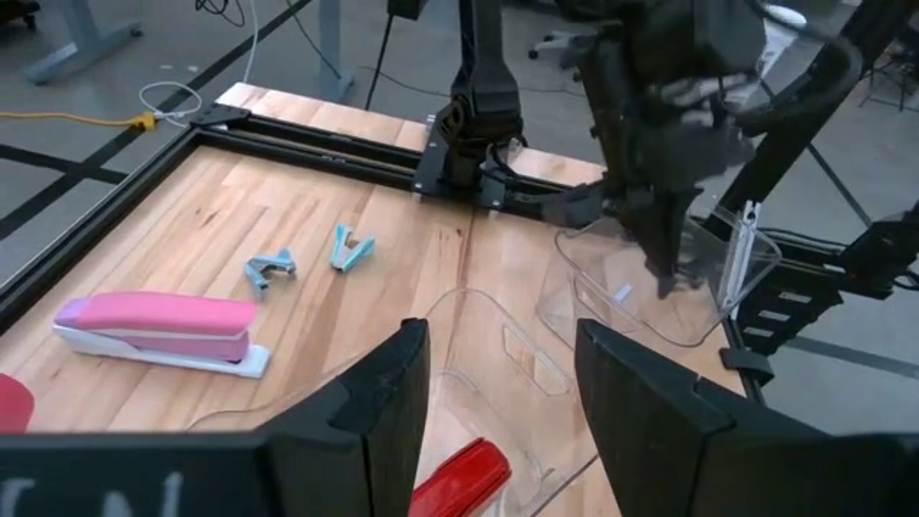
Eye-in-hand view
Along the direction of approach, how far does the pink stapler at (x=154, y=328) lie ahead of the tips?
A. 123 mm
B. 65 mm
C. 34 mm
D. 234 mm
D.
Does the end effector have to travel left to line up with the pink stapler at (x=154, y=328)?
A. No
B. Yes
B.
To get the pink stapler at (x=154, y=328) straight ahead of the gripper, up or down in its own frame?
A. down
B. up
A.
